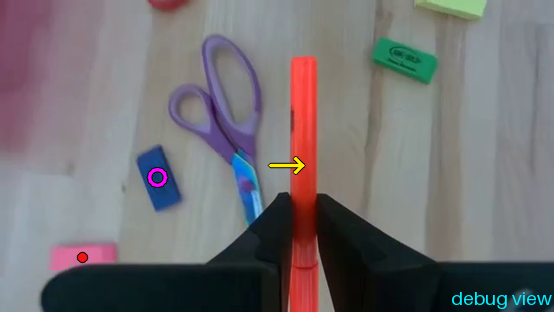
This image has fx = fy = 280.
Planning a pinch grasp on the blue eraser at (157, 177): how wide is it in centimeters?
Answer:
2.3 cm.
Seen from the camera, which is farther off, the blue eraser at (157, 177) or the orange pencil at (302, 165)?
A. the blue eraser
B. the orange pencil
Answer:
A. the blue eraser
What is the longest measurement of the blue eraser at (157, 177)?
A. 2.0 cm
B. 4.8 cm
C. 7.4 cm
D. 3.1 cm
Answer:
B. 4.8 cm
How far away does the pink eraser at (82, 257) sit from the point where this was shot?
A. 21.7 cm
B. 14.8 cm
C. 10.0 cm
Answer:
A. 21.7 cm
